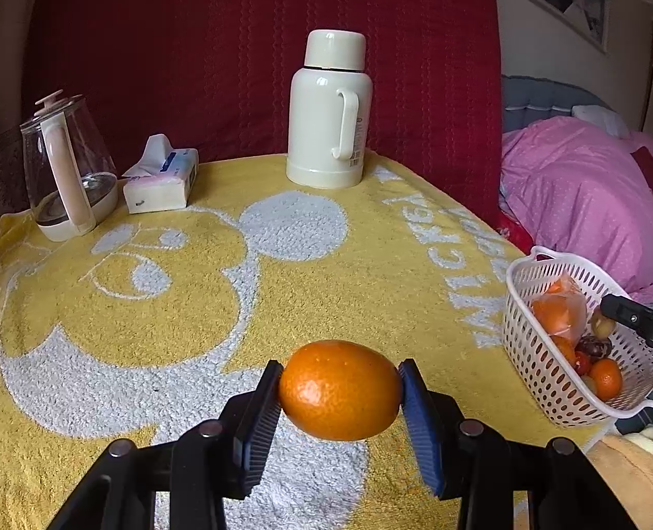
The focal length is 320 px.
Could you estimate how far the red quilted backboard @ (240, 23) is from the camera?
28.5in.

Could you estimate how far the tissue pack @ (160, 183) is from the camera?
15.0in.

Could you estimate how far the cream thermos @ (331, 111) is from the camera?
16.0in.

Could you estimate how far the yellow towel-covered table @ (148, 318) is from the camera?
10.0in.

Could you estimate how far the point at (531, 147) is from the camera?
47.2in.

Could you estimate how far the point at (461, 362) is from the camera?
9.4in.

